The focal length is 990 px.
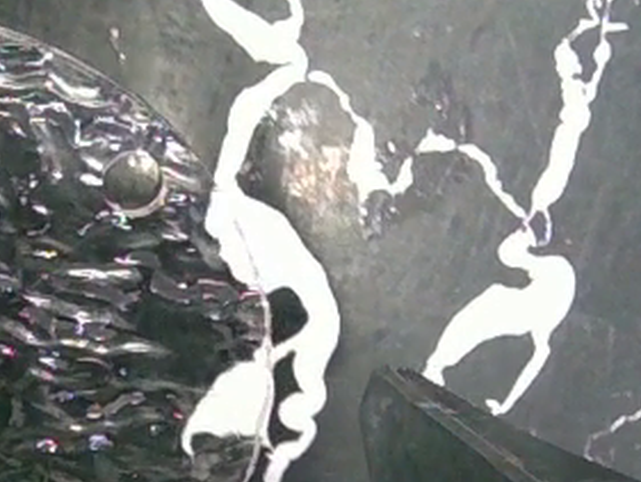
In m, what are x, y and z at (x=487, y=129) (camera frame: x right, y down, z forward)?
(0.025, -0.017, 0.162)

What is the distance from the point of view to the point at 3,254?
144mm

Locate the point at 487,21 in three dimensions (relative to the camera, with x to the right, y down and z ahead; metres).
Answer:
(0.024, -0.032, 0.156)

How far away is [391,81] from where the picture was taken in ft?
0.506

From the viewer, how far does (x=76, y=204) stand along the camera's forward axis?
0.476ft

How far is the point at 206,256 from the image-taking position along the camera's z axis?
0.154 m

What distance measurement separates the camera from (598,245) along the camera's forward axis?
17.5 centimetres

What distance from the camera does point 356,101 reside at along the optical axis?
6.05 inches

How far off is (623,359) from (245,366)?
0.067m

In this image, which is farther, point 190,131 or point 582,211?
point 582,211

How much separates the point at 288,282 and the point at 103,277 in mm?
30

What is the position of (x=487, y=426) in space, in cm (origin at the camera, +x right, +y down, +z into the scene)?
(1.9, 2.2, 12.2)

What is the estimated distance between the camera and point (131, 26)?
0.139m

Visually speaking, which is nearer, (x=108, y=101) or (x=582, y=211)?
(x=108, y=101)

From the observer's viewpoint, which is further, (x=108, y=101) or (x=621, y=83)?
(x=621, y=83)

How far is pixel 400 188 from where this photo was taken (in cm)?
16.1

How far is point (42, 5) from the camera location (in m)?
0.134

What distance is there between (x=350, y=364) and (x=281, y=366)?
1.2 centimetres

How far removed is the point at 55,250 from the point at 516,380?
8.3cm
